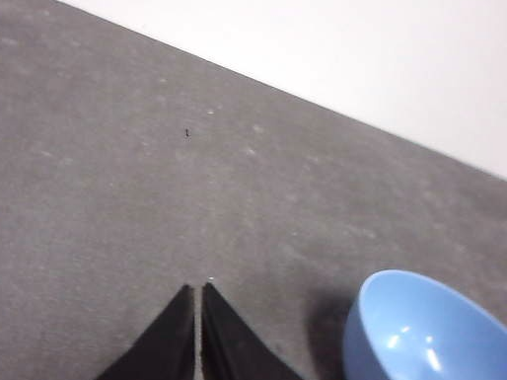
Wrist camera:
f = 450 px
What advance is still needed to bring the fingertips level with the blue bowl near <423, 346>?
roughly 5.8 inches
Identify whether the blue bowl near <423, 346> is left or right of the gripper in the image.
right
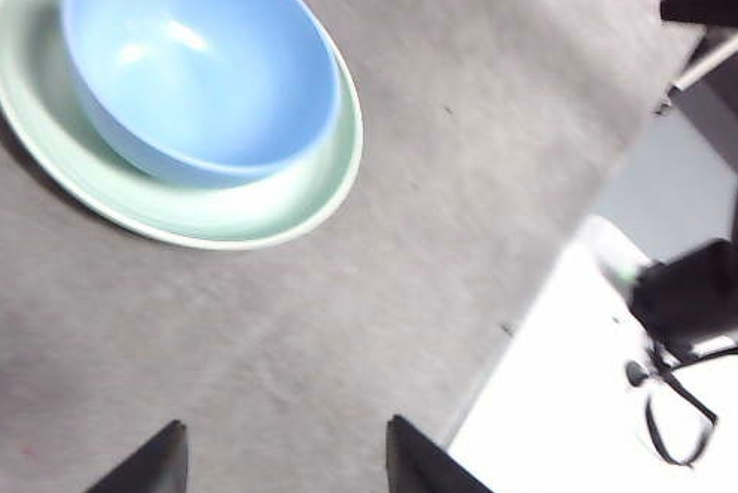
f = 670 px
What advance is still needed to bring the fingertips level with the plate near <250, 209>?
roughly 10.0 inches
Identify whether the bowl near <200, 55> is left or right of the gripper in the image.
left
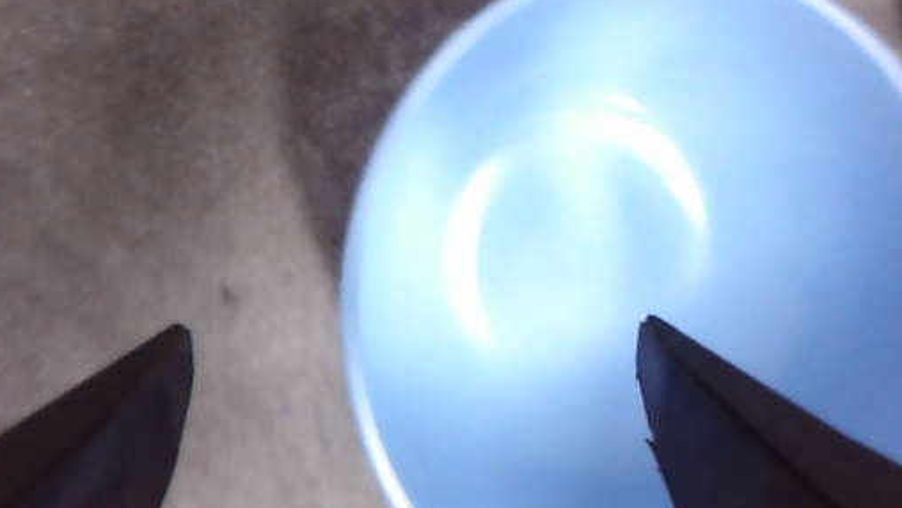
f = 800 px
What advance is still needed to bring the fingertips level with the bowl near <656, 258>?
roughly 3.0 inches
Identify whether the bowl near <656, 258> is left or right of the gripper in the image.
right
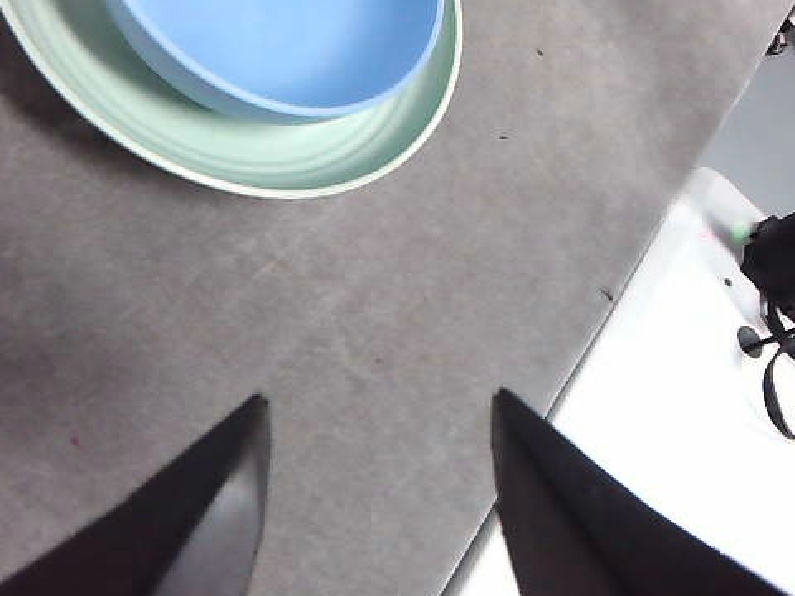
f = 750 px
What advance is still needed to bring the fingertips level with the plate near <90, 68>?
roughly 8.5 inches
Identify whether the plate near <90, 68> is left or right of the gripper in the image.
left
